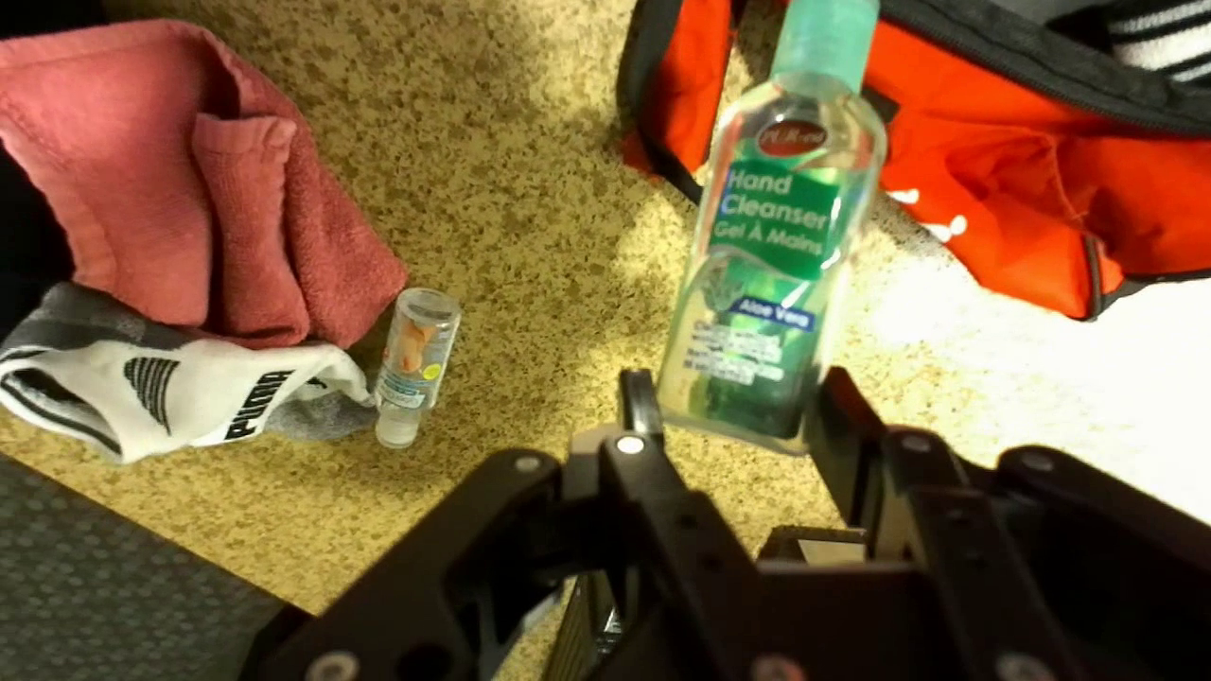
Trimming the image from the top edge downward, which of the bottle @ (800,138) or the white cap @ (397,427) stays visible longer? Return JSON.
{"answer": "the white cap"}
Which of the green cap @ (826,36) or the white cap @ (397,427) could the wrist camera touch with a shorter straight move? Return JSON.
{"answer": "the green cap"}
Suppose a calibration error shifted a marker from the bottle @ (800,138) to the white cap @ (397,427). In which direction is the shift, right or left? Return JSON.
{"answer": "left"}
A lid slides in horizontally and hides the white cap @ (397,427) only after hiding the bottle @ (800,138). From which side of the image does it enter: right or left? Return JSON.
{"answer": "right"}
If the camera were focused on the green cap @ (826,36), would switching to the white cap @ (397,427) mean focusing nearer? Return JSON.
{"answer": "no"}
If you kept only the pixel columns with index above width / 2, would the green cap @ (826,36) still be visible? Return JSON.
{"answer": "yes"}
